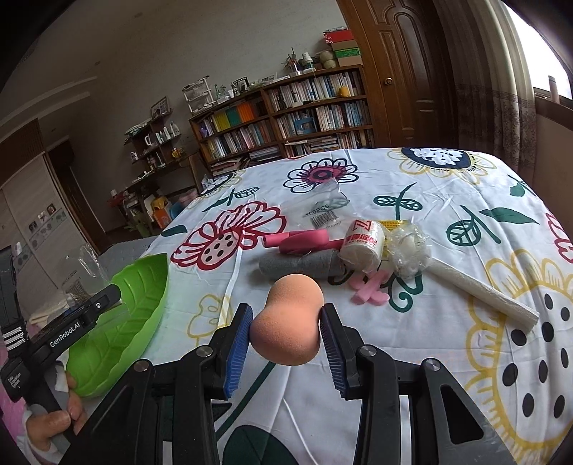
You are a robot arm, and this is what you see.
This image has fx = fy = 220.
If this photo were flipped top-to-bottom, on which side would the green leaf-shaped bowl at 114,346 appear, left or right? left
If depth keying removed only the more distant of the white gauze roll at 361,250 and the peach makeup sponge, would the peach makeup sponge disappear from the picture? no
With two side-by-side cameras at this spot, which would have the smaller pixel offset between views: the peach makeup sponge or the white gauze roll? the white gauze roll
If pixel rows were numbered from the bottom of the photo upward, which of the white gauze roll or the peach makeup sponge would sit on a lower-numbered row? the peach makeup sponge
